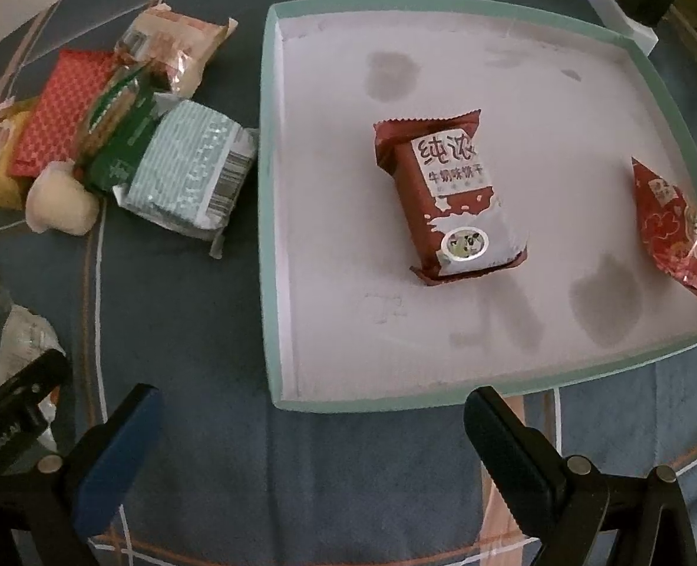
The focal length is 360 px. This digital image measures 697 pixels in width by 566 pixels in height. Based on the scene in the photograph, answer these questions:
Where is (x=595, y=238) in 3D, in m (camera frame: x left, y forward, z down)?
(-0.142, 0.170, -0.025)

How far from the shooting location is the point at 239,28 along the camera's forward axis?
211 mm

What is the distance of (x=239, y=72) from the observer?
200 millimetres

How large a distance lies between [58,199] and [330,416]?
0.191m

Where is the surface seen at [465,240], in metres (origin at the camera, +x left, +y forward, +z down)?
(-0.048, 0.144, -0.017)

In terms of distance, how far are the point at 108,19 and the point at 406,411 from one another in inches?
16.75

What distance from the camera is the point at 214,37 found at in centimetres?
17.4

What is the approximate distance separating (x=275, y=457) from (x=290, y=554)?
0.055m

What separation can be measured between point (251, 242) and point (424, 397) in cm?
10.9

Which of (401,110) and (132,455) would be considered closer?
(132,455)

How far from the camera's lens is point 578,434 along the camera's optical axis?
15.0 centimetres

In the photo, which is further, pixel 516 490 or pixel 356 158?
pixel 356 158

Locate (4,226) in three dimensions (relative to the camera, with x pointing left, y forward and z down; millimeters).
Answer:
(267, 184, -45)

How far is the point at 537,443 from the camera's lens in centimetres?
7.4

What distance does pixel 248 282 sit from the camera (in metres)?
0.171

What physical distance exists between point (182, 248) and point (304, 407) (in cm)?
10.7

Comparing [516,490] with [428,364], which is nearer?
[516,490]

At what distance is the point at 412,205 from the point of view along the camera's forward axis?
0.156 meters

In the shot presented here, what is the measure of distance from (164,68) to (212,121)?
0.072 m

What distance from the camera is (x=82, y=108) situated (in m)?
0.189

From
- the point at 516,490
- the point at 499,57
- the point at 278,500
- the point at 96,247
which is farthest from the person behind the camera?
the point at 499,57

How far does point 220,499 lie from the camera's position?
5.79 inches

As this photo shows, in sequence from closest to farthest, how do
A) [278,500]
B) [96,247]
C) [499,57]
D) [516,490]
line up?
[516,490], [278,500], [96,247], [499,57]
